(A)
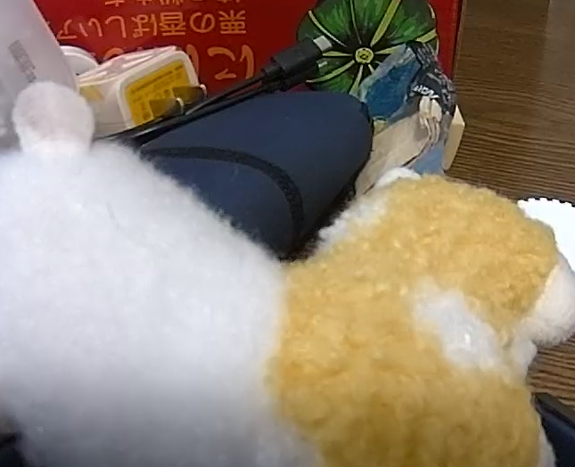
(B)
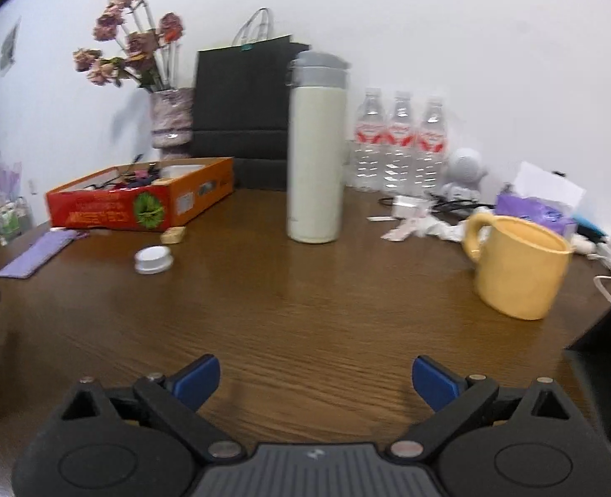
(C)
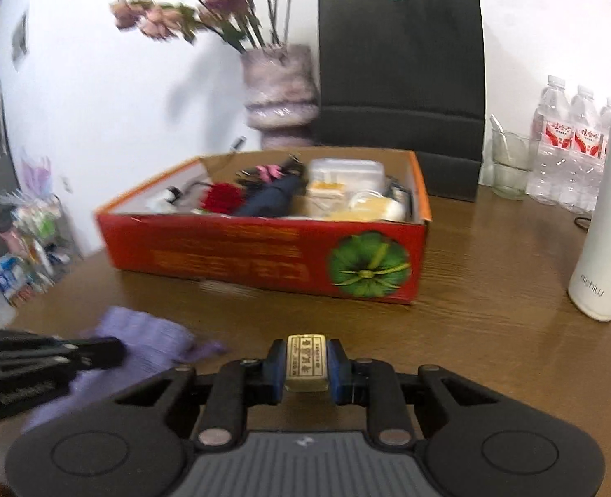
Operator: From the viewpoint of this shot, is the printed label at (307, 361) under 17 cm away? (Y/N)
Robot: Y
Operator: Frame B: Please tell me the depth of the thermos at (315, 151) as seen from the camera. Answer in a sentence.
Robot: It's 33.4 cm away.
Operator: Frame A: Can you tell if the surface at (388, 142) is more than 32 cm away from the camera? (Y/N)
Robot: N
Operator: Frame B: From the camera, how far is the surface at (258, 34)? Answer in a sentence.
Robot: I'd say 60.8 cm.
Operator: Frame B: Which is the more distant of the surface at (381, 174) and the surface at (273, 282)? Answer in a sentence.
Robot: The surface at (381, 174) sits farther back.
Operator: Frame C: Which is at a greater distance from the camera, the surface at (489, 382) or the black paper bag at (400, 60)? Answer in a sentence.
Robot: The black paper bag at (400, 60) is more distant.
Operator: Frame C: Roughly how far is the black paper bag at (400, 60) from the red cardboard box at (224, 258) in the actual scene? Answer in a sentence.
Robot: They're about 36.5 cm apart.
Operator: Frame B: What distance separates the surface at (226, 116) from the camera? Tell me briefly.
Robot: Looks like 61.3 cm.
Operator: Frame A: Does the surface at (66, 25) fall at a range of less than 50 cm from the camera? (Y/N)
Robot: Y
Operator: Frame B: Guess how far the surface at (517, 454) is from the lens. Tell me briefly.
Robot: Maybe 4.1 cm.
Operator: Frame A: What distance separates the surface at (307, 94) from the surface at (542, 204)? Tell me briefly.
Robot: Somewhere around 8.8 cm.
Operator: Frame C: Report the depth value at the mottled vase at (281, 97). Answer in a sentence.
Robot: The camera is 45.2 cm from the mottled vase at (281, 97).
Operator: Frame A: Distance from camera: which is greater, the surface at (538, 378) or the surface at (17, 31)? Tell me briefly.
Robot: The surface at (17, 31).
